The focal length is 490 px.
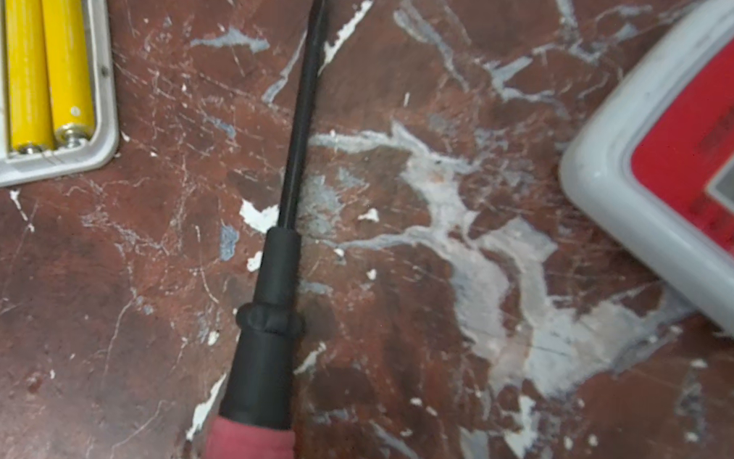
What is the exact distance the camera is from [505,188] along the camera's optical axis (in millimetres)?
134

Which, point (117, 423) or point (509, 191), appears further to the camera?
point (509, 191)

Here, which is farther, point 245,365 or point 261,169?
point 261,169

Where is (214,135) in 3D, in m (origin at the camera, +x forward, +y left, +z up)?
(0.129, 0.042, 0.024)

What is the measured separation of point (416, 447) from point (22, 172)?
0.399 feet

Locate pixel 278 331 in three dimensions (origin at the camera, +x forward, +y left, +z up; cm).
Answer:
(10.8, 2.0, -2.2)

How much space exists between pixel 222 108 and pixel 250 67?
0.013 m

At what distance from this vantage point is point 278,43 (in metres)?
0.136

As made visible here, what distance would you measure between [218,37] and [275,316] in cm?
7.7

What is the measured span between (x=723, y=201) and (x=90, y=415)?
0.484ft

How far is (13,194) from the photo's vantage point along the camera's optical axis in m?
0.120

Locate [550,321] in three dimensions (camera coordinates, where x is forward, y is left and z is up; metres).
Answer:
(0.128, -0.041, -0.021)

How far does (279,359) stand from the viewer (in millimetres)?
107

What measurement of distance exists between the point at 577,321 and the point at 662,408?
0.078 ft

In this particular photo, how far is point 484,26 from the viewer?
0.464 feet

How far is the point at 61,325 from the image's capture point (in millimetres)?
115

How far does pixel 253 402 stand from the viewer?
0.102m

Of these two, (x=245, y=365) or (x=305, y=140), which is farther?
(x=305, y=140)

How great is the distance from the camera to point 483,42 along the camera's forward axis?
14.1cm

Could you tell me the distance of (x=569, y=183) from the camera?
12.6cm

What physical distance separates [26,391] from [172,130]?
0.252ft
